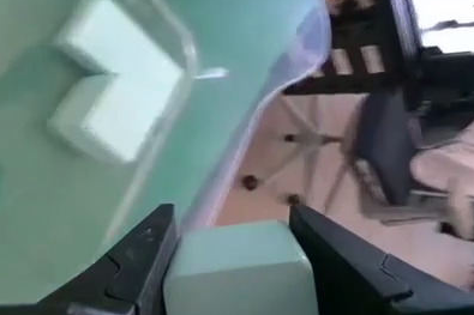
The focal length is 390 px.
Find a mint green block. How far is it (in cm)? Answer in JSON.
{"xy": [240, 291], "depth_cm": 7.4}
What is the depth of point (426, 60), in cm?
52.7
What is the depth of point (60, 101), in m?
0.188
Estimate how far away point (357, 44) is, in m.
0.510
